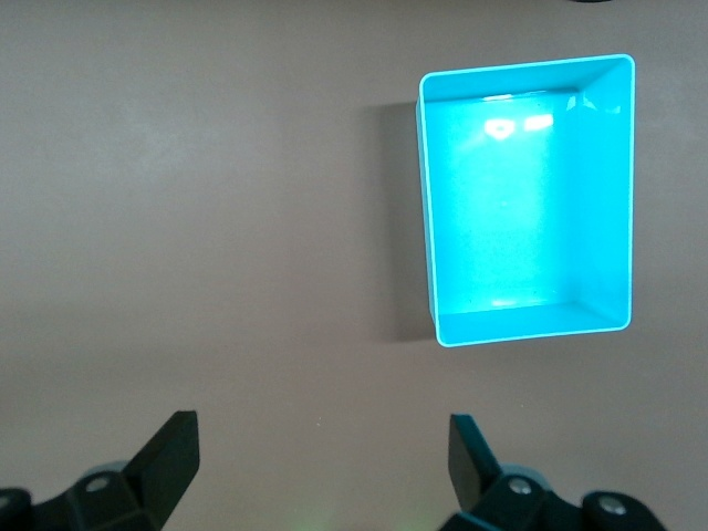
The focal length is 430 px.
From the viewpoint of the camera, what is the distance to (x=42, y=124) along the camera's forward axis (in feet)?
1.88

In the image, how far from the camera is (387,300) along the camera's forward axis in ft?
2.04

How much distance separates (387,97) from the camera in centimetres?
57.1

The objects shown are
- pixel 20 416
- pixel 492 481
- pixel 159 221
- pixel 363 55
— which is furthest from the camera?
pixel 20 416

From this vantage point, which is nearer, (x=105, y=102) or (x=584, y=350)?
(x=105, y=102)

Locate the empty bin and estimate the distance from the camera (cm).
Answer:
(431,245), 50.9 cm

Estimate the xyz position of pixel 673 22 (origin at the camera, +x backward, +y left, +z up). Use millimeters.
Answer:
(-557, -414, 320)

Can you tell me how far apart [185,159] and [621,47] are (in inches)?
23.75

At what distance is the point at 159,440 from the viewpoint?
12.6cm

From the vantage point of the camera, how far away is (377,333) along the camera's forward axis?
2.065 feet

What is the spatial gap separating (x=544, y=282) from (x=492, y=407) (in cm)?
20.5

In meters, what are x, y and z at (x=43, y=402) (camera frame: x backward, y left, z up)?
(-0.644, 0.476, -0.205)

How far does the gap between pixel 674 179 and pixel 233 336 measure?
2.180 feet

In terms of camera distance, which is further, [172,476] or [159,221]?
[159,221]

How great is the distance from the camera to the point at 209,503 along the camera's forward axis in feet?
2.22

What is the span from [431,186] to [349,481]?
0.47 m

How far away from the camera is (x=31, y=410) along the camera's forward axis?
2.121 feet

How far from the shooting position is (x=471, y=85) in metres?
0.52
